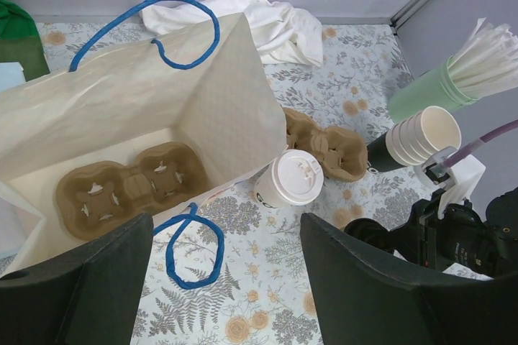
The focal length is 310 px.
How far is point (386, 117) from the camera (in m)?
0.742
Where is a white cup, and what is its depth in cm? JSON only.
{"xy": [291, 181], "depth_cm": 46.7}
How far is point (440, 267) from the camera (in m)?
0.388
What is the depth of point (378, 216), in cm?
64.7
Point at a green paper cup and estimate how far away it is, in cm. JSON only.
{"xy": [433, 90], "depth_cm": 64.2}
